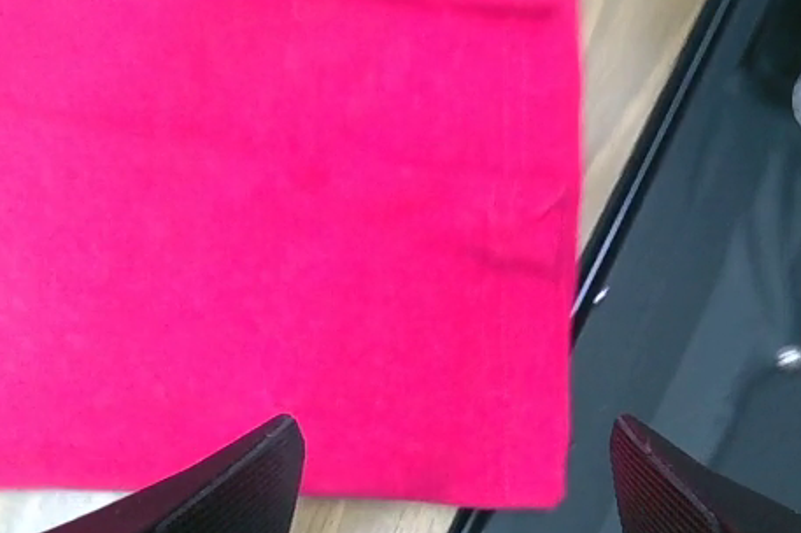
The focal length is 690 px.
How far forward, along the gripper's axis, is the crimson fabric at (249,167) from the tips of the jaws? Measure in centimetres.
=> 9.3 centimetres
Would you need to slide right to line up with the crimson fabric?
=> No
